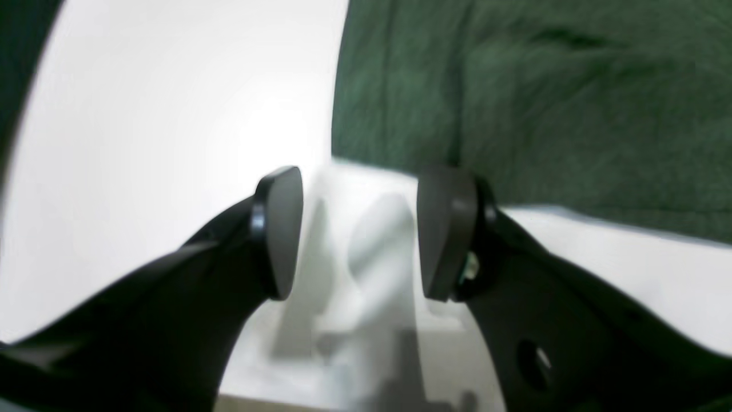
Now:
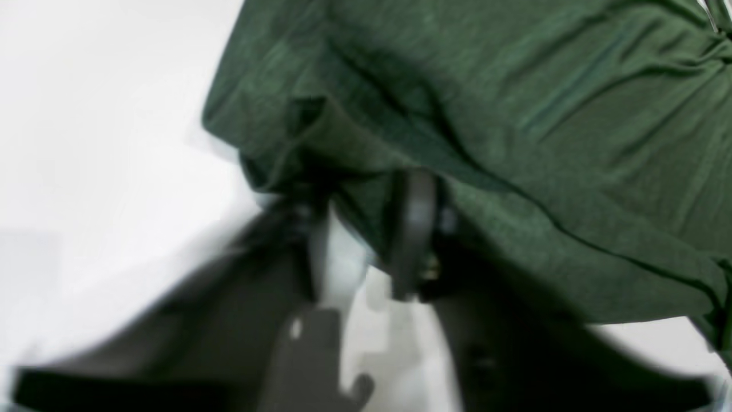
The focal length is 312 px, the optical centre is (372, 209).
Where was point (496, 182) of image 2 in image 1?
out of view
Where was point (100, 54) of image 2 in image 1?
out of view
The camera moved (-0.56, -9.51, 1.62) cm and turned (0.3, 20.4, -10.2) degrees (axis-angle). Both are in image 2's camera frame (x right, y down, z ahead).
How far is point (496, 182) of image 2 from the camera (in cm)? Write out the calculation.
In image 1: out of view, so can't triangulate
Depth ≈ 14.1 cm
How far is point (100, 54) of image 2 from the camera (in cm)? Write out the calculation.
In image 1: out of view, so can't triangulate
Depth ≈ 9.4 cm
